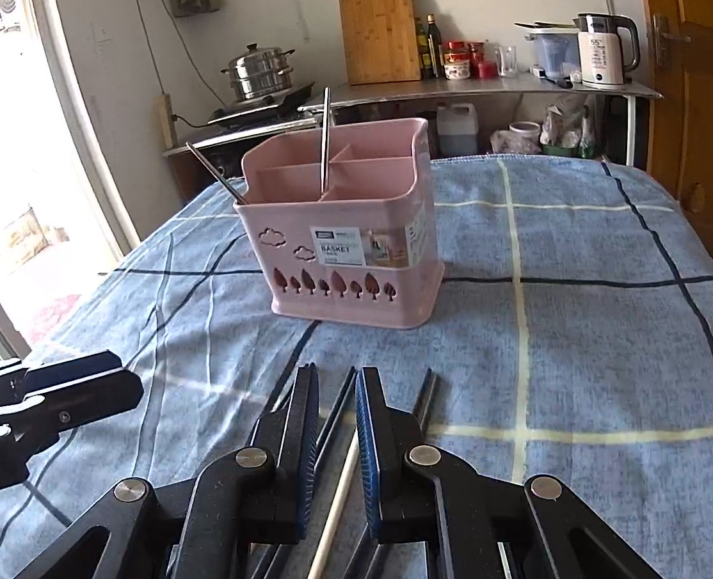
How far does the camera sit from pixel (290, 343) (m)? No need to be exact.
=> 0.31m
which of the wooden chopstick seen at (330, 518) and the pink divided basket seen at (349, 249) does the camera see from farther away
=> the pink divided basket
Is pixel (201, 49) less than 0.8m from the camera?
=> nope
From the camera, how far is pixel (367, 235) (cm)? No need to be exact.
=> 27cm
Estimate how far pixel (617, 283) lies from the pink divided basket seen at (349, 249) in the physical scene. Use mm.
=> 234mm
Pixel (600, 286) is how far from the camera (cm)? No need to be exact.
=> 29cm
